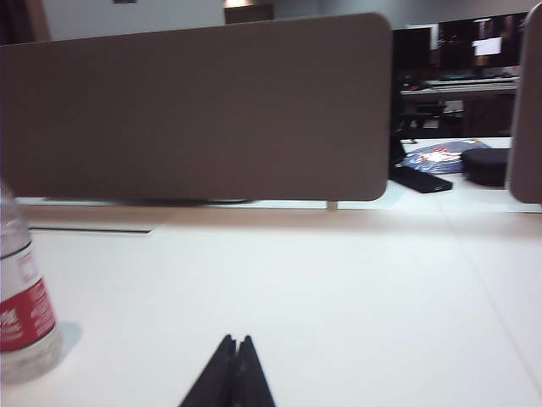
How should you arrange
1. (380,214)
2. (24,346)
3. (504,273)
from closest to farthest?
(24,346) < (504,273) < (380,214)

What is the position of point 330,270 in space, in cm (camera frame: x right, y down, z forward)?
(7.5, 9.4, 52.7)

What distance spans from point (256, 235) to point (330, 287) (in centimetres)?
20.2

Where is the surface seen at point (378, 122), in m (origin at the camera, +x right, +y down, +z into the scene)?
(0.172, -0.134, 0.647)

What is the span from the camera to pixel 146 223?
28.96 inches

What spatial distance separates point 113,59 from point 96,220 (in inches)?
12.13

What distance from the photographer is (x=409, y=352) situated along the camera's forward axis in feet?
1.222

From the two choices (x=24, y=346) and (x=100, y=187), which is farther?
(x=100, y=187)

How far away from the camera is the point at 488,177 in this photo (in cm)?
81.7

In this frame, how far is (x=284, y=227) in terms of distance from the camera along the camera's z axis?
67.9 cm

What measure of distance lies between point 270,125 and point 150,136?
9.42 inches

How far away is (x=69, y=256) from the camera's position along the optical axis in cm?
62.0

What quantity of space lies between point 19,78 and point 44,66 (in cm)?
6.6

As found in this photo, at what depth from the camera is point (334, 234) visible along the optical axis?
0.639 metres

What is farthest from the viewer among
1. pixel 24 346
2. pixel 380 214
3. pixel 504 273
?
pixel 380 214

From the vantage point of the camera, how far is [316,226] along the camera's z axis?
0.670 metres

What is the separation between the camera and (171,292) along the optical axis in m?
0.500

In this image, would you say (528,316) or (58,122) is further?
(58,122)

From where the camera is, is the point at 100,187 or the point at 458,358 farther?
the point at 100,187

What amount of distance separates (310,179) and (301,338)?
36.3 centimetres

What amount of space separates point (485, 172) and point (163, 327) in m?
0.715

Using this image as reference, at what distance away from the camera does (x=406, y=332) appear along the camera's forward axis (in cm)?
39.8

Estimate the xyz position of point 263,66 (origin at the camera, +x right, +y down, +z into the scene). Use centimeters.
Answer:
(-2.0, -22.8, 64.9)
